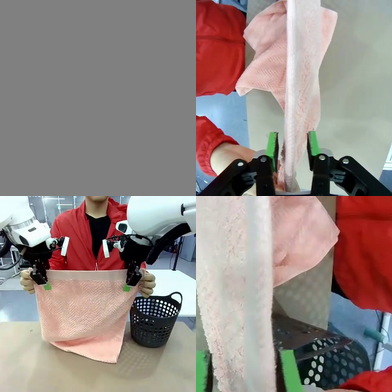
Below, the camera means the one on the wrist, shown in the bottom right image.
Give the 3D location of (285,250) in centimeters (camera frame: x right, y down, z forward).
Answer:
(-1.5, -8.4, 54.6)

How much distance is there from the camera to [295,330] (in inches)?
16.76

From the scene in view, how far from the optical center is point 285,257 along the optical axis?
0.55 meters

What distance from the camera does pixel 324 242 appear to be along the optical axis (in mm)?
589

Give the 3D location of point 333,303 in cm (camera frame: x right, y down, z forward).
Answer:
(25.2, 6.2, 182.4)

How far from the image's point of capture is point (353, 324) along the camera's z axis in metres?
1.95

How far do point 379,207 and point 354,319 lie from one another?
60.03 inches

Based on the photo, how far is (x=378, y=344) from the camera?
6.811ft

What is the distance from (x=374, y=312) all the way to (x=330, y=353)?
157.3cm

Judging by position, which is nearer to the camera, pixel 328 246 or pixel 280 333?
pixel 280 333

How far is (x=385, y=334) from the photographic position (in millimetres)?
2060

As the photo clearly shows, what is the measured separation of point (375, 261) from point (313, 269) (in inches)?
5.25

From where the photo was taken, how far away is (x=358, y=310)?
194.6 centimetres

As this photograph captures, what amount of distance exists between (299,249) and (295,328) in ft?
0.63

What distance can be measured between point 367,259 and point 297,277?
0.475ft

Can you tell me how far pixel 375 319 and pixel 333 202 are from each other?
1597mm

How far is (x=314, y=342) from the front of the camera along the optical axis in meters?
0.38

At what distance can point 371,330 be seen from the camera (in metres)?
2.00

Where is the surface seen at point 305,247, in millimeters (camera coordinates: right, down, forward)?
(24, -92, 569)
